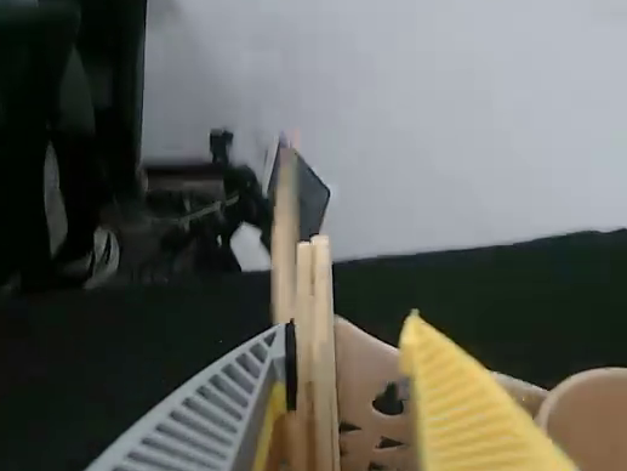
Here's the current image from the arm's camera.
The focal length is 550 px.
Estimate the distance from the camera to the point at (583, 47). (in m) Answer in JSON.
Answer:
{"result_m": 0.640}
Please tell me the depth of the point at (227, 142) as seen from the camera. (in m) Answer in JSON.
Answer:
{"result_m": 1.635}
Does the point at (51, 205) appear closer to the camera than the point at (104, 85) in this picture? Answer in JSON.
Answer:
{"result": true}
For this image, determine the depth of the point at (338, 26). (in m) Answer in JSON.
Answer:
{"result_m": 1.080}
